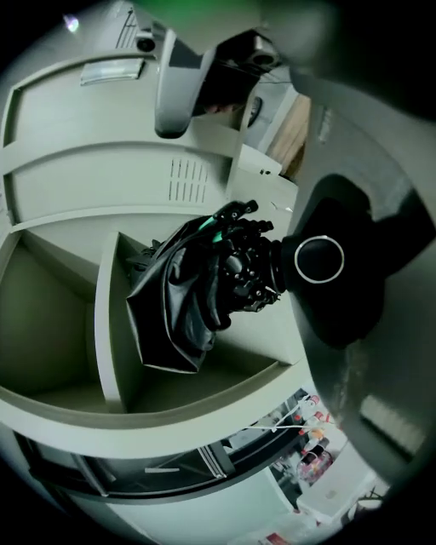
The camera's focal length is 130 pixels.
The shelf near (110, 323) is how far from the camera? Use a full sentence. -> The shelf near (110, 323) has a depth from the camera of 11.9 centimetres.
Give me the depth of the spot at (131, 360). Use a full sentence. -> The range from the camera to the spot at (131, 360) is 13.7 centimetres.
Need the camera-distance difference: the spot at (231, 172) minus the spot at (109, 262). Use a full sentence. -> The depth gap between the spot at (109, 262) and the farther spot at (231, 172) is 3.2 centimetres.
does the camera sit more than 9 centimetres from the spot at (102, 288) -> Yes
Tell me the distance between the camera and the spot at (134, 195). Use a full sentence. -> The depth of the spot at (134, 195) is 15.8 centimetres.
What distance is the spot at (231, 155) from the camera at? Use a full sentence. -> The spot at (231, 155) appears at a camera distance of 16.4 centimetres.
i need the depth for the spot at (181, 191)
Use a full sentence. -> The estimated depth of the spot at (181, 191) from the camera is 18.2 centimetres.
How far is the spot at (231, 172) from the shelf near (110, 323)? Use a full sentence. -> The direct distance between the spot at (231, 172) and the shelf near (110, 323) works out to 27.8 centimetres.
